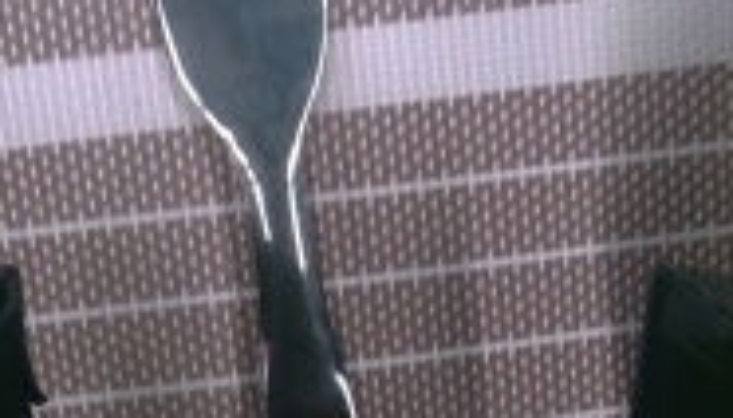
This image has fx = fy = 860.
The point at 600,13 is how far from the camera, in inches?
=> 5.1 in
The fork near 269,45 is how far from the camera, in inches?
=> 4.7 in
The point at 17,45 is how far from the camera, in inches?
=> 4.5 in
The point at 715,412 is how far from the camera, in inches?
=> 3.5 in
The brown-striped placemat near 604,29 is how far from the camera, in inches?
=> 5.1 in
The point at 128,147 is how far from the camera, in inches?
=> 4.7 in
